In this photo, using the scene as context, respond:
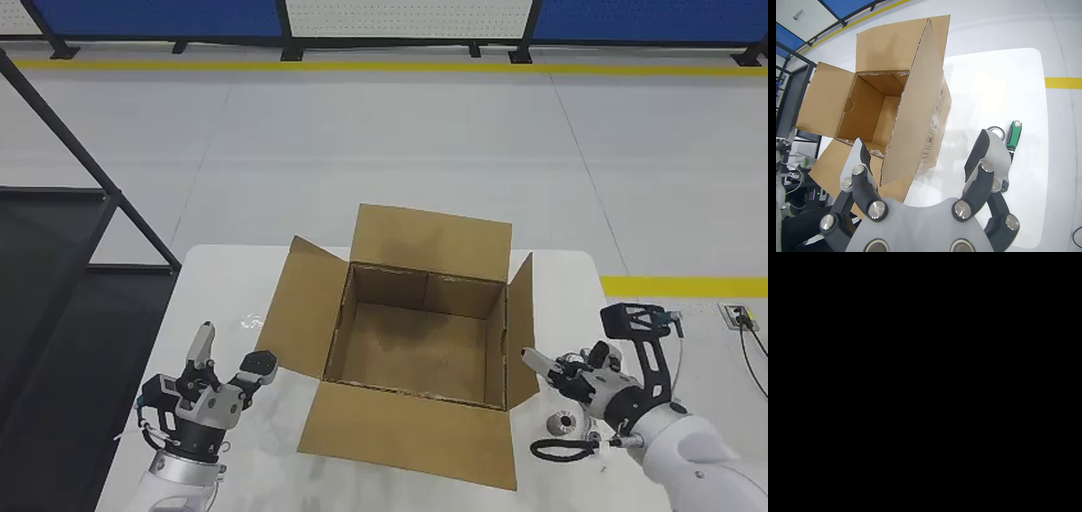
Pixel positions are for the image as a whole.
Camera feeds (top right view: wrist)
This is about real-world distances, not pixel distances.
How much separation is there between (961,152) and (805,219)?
3.045 feet

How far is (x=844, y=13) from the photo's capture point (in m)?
1.95

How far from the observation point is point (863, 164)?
0.286 ft

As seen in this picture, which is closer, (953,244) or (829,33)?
(953,244)

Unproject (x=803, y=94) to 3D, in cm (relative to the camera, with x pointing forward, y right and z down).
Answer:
(65.7, -75.0, -21.4)

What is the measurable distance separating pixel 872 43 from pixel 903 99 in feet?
1.02

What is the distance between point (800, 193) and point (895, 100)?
1.67 metres

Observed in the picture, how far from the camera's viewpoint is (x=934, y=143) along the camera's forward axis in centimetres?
31.8

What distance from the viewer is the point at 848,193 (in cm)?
8.1

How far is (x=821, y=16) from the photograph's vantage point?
1972mm

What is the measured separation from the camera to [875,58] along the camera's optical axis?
329 mm

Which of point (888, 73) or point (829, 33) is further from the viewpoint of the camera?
point (829, 33)

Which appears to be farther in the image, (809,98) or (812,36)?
(812,36)

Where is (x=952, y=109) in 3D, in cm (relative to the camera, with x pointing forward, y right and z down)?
(40.1, 9.4, -6.2)

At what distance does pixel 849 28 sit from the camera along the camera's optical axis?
2.06 meters

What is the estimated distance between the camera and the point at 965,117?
15.00 inches

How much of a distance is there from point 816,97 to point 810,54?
3.57 m
